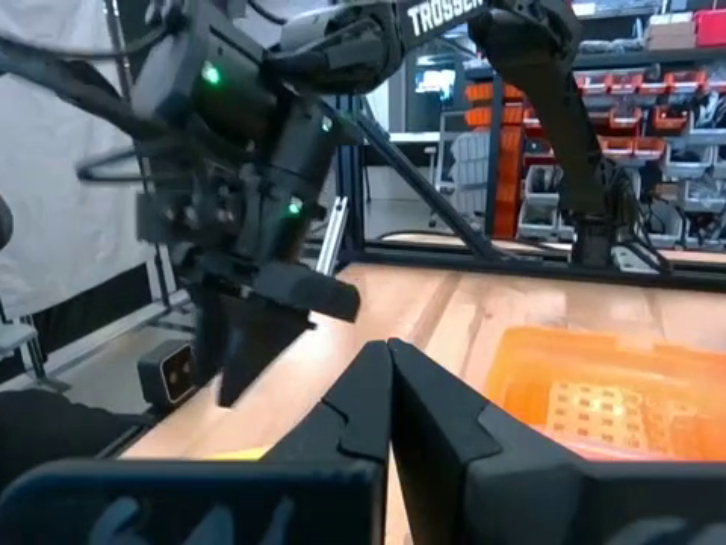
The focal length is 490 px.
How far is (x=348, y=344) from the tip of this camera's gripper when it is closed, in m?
0.429

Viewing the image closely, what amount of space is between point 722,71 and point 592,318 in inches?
73.14

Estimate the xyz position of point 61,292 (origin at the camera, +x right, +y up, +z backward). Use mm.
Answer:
(-1348, -91, -2104)

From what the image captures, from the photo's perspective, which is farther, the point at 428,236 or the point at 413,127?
the point at 413,127

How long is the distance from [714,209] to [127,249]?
263.0 centimetres

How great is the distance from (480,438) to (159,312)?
2.868m

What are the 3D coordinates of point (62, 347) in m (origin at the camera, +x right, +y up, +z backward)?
(-1.367, -0.340, -2.143)

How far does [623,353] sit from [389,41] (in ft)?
1.051

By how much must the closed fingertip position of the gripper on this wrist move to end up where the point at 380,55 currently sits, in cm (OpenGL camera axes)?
(0.6, 15.8, -20.5)

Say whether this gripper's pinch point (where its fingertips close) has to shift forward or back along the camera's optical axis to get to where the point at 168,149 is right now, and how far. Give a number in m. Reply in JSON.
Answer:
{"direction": "forward", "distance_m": 0.149}

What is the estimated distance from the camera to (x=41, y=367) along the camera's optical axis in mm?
1989

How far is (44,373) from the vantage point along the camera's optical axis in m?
2.017

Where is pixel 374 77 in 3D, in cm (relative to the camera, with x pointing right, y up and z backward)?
(0.7, 12.6, -31.8)

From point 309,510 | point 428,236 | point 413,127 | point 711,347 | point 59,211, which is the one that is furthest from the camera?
point 413,127

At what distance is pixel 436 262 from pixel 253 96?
51.3cm

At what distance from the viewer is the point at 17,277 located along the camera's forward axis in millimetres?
1896

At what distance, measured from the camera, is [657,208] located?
2094mm

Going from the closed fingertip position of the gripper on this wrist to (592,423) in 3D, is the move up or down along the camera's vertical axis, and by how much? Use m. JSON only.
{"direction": "down", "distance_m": 0.098}

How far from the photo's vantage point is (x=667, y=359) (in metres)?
0.417

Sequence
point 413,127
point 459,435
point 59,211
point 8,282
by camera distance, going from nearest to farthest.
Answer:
point 459,435, point 8,282, point 59,211, point 413,127

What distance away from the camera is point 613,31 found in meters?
2.150

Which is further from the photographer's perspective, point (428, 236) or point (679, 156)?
point (679, 156)

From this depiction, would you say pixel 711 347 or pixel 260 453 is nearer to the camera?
pixel 260 453

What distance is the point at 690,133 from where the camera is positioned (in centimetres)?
193.9

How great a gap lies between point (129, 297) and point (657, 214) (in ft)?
8.264

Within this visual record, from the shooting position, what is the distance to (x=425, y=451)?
0.076 m

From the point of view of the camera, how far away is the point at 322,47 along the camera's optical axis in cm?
29.4
